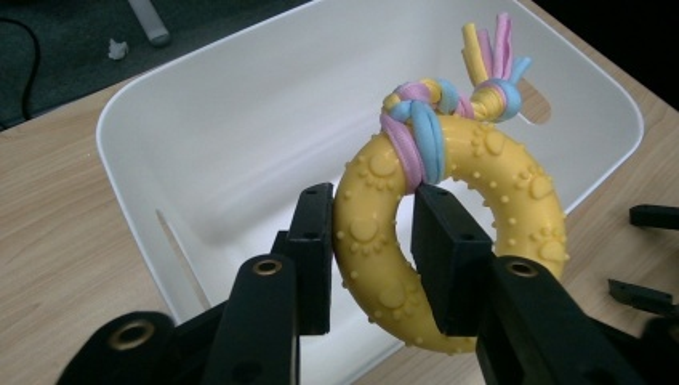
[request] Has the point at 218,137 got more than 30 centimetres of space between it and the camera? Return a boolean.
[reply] False
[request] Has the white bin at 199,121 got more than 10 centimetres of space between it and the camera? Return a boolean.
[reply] True
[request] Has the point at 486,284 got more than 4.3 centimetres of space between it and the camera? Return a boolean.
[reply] True
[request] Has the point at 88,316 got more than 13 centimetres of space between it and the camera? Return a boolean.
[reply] True
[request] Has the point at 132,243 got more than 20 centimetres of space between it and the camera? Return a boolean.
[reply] True
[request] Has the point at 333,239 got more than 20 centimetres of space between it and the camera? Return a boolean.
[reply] False
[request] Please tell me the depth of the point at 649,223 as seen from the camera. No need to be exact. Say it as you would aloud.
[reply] Thirty-one centimetres.
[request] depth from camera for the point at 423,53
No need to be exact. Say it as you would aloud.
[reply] Thirty centimetres.
